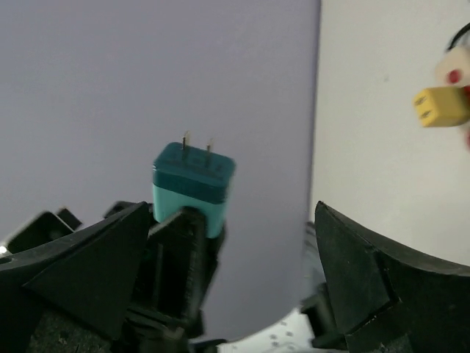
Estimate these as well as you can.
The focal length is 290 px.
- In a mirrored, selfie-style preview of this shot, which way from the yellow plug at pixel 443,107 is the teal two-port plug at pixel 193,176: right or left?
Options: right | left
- right
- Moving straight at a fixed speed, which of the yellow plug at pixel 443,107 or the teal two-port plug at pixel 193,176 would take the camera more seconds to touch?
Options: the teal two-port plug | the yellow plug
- the yellow plug
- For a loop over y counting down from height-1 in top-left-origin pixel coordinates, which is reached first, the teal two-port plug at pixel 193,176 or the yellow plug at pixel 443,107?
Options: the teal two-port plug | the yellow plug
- the teal two-port plug
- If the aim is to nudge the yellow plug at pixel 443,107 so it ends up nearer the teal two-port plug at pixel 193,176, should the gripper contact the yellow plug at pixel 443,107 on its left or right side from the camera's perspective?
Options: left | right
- right
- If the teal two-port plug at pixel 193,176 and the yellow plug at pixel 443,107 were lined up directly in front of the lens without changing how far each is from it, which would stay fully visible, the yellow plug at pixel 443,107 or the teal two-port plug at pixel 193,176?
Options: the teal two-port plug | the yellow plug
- the teal two-port plug
